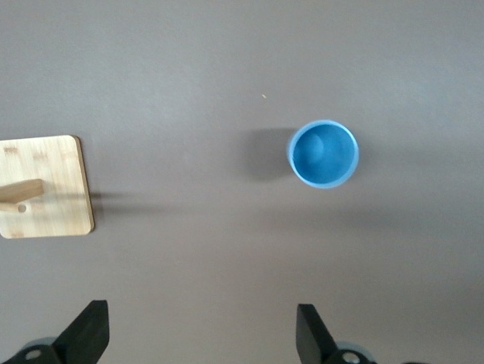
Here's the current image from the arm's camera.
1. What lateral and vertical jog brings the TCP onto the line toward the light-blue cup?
Right 15.7 cm, then up 11.0 cm
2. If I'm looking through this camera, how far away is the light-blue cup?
About 47.2 cm
